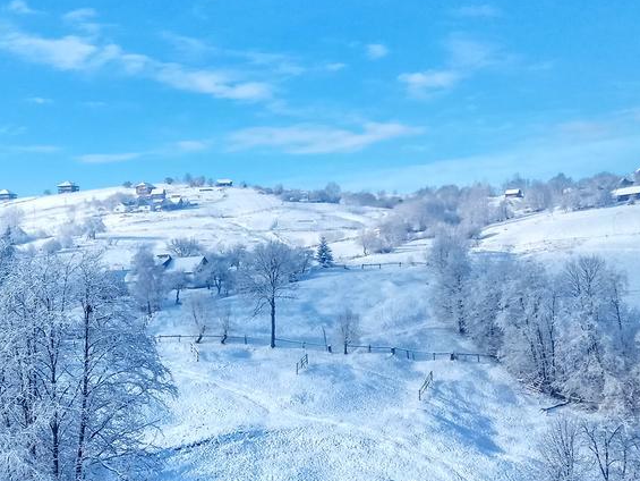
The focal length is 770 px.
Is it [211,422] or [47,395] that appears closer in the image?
[47,395]

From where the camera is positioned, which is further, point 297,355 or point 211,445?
point 297,355

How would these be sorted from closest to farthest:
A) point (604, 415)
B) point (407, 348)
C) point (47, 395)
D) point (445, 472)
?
point (47, 395), point (445, 472), point (604, 415), point (407, 348)

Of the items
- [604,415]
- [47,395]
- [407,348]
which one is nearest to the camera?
[47,395]

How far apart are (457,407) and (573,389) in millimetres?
12229

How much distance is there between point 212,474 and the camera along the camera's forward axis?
46.3 metres

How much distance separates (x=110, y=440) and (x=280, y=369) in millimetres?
40964

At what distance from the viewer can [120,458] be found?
78.3 ft

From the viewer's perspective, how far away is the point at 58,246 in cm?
3062

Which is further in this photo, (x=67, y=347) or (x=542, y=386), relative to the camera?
(x=542, y=386)

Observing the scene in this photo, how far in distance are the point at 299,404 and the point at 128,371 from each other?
112ft

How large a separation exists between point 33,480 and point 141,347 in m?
5.65

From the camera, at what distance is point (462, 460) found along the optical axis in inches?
1951

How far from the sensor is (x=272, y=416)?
5481cm

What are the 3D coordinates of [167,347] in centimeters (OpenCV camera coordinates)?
(-1405, 988, 6927)

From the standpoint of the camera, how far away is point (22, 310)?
24458 mm

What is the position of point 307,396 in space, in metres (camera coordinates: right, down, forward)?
(-1.04, 12.07, 58.89)

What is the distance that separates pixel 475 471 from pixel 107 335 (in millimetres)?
30632

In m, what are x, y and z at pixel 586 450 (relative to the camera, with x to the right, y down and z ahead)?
(13.23, 10.56, 38.97)

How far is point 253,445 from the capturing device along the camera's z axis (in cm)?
4997

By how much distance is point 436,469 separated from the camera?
47846 millimetres

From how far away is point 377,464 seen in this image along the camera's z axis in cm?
4816

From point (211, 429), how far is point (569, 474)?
25.6 m
